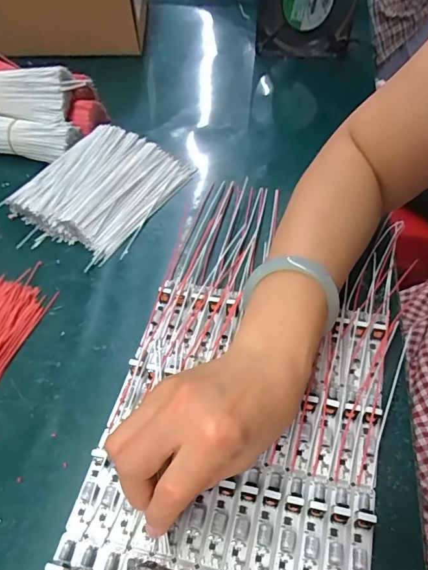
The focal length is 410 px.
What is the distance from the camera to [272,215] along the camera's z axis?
44.0 cm

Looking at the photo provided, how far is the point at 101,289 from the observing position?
375 mm

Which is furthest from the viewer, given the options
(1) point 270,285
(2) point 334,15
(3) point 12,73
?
(2) point 334,15

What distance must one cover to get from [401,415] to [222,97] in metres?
0.477

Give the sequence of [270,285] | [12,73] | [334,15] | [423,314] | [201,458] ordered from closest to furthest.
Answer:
[201,458] → [270,285] → [423,314] → [12,73] → [334,15]

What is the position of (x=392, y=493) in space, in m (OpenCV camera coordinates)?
(0.122, 0.143, 0.247)

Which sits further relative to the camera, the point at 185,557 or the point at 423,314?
the point at 423,314

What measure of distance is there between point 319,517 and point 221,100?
52.9cm

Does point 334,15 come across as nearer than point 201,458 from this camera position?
No

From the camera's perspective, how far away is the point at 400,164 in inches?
13.80

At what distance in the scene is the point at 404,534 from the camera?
229 mm

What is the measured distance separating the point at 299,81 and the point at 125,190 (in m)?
0.338

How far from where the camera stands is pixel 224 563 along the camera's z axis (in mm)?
215

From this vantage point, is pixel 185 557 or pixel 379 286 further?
pixel 379 286

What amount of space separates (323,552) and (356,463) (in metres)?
0.065

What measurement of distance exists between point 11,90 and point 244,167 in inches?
10.18

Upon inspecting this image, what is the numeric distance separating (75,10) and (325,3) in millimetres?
314

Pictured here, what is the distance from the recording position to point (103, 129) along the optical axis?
50.2 centimetres

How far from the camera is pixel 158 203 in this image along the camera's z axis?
0.455 metres

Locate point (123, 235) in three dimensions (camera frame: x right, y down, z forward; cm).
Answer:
(-8.8, -3.8, 42.1)

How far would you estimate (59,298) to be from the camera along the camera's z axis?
368mm

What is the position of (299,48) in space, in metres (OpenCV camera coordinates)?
(0.113, -0.289, 0.641)

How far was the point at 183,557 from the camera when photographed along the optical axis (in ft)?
0.715
